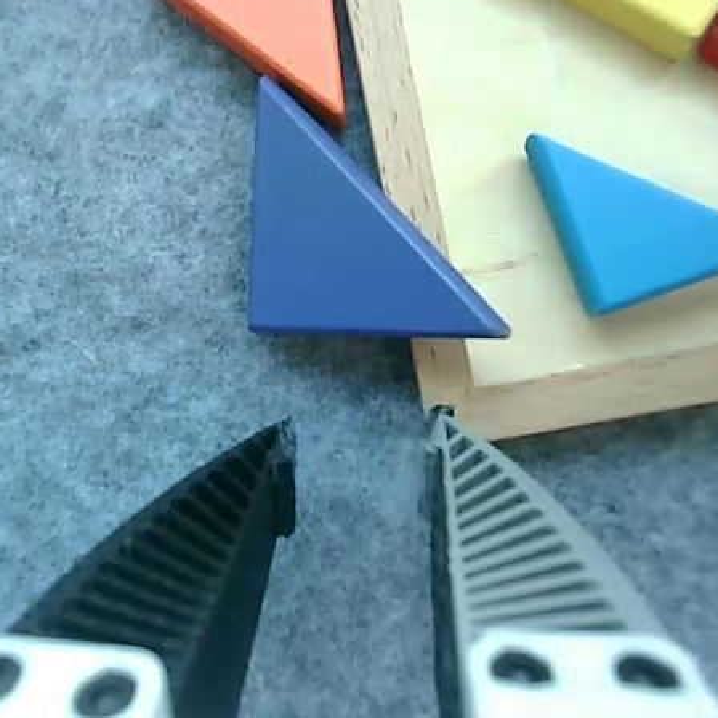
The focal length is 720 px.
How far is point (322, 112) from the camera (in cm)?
13.4
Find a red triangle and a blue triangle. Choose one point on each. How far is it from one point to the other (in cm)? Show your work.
Red triangle: at (262, 0), depth ≈ 13.4 cm
Blue triangle: at (638, 241), depth ≈ 12.3 cm
Offset across the image ≈ 7.9 cm
Depth offset = 13.4 - 12.3 = 1.1 cm
Total distance = sqrt(offset across the image^2 + depth offset^2) = sqrt(7.9^2 + 1.1^2) = 8.0 cm
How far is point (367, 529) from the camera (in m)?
0.133
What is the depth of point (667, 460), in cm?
13.0
